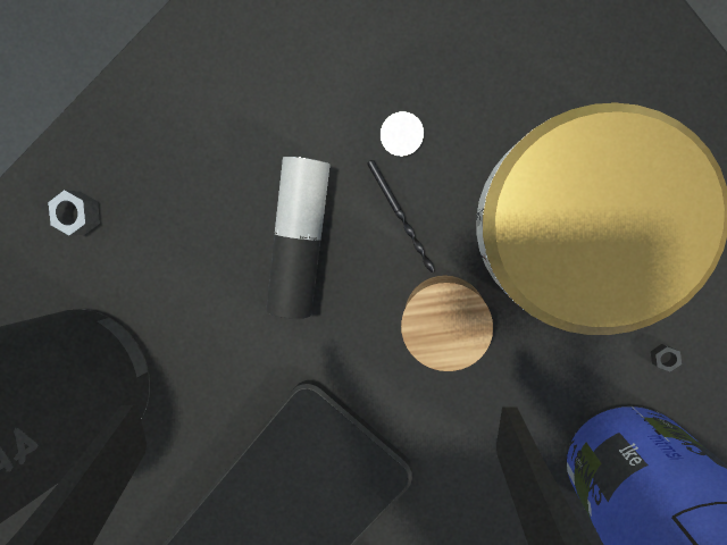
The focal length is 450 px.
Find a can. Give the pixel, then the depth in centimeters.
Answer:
[603, 218], 16.2 centimeters

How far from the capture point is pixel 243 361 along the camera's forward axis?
0.228 m

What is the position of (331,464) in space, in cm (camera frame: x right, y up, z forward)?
(-1.6, -9.3, 21.8)

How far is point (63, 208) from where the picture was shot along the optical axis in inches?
8.93

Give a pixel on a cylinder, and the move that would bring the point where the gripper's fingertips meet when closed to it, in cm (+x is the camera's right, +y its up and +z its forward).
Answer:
(446, 324), offset (4.4, 1.5, 7.7)

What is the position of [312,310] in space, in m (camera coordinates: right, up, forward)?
(-0.025, -0.018, 0.219)

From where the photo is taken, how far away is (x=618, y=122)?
0.158 m

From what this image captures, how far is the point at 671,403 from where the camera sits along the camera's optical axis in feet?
0.654

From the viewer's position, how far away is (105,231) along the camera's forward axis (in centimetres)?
23.1

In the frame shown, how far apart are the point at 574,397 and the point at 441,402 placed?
6.0 centimetres

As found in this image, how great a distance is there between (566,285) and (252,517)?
0.612ft

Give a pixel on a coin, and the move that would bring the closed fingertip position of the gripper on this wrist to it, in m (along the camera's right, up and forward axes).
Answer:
(401, 134), offset (0.027, 0.098, 0.094)

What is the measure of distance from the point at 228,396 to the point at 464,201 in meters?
0.151

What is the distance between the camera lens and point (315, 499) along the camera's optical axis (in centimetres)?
22.1

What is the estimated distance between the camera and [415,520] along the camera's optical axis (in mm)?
223

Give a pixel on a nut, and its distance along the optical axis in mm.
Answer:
[671, 362], 195 mm

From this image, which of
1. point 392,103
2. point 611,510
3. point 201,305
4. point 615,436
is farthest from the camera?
point 201,305

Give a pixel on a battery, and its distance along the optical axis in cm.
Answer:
[297, 237], 19.5 cm

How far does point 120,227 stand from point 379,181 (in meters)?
0.135

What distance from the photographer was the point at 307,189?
0.193 meters

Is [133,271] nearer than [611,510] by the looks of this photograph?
No

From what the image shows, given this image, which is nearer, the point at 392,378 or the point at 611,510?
the point at 611,510
